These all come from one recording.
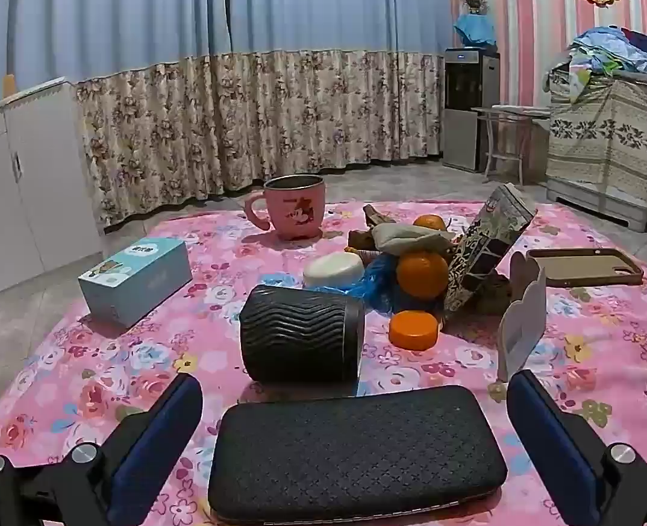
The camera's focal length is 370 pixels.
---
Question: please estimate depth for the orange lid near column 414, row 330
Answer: 276 millimetres

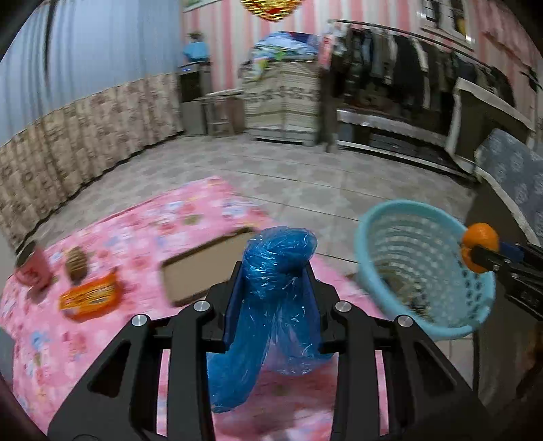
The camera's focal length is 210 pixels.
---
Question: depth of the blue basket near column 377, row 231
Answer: 320 millimetres

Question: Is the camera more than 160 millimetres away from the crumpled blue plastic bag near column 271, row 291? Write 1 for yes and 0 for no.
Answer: 0

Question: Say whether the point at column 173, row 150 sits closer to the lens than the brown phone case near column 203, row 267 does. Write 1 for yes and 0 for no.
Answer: 0

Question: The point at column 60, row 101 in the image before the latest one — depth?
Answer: 1221 millimetres

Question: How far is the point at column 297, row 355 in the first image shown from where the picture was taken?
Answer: 221 millimetres

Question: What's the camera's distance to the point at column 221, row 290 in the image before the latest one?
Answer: 375 millimetres

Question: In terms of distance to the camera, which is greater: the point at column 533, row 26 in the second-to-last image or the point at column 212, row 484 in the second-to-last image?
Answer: the point at column 533, row 26 in the second-to-last image

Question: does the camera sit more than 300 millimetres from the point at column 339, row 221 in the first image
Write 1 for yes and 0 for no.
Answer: 1

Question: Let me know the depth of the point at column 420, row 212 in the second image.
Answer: 312 millimetres

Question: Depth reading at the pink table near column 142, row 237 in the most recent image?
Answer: 300 millimetres

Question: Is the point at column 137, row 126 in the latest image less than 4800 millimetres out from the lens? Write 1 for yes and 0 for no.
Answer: 1

